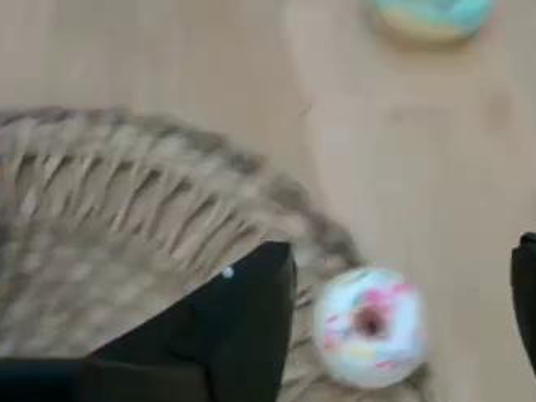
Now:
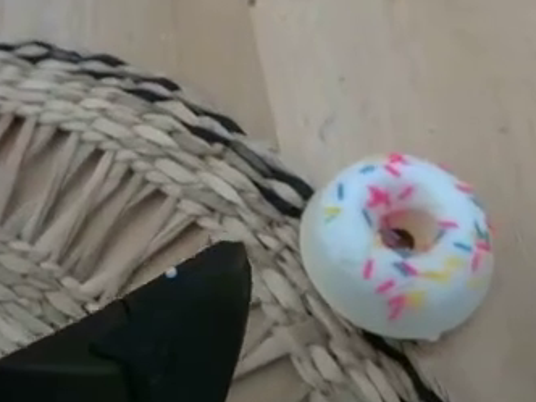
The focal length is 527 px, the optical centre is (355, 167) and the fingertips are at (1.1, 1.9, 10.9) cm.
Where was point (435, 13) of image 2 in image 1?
[421, 138]
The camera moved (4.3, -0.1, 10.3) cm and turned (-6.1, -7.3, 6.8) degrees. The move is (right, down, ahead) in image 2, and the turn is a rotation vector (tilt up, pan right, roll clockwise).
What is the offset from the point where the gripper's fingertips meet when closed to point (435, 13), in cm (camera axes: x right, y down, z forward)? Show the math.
Match in image 1: (421, 138)
Lens distortion: small
Without the rotation = (421, 138) rotated by (6.1, 7.3, -6.8) degrees = (484, 68)
Disparity in y = 68 - 13 = 55 px
Pixels from centre = 68 - 167 = -99 px
Depth = (focal length × move down - pixels from centre × move ahead) / disparity = (527 × (-0.1) - (-99) × 10.3) / 55 = (-52.7 - (-1019.7)) / 55 = 967 / 55 = 17.6 cm
Right of the camera = (x - centre x) × depth / focal length = (435 - 355) × 17.6 / 527 = 2.7 cm
Down from the camera = (y - centre y) × depth / focal length = (13 - 167) × 17.6 / 527 = -5.1 cm
Offset = (right, down, depth) - fingertips = (2.7, -5.1, 17.6) - (1.1, 1.9, 10.9) = (1.6, -7.0, 6.7) cm
Is that point where the fingertips would close? no
